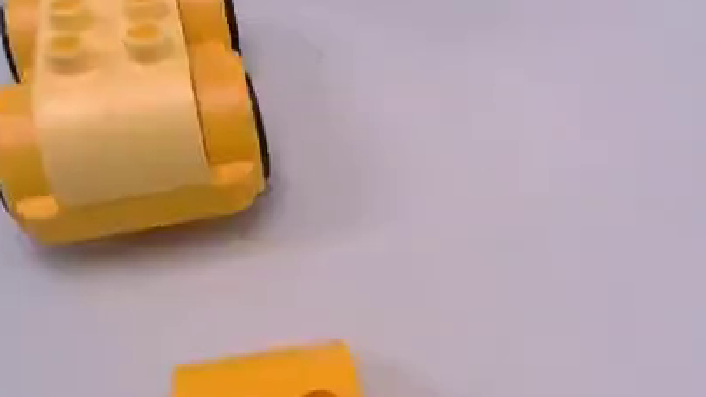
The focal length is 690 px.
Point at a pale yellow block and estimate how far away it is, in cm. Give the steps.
Position in the image: (116, 121)
Opposite edges: (38, 76), (186, 48)
Size in the image = sqrt((186 - 38)^2 + (76 - 48)^2) = 151 px
True size ≈ 3.1 cm
Distance from the camera = focal length * true size / size in the image = 690 * 3.1 / 151 = 14.2 cm
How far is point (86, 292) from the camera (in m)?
0.155
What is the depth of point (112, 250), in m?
0.163
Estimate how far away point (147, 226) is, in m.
0.154
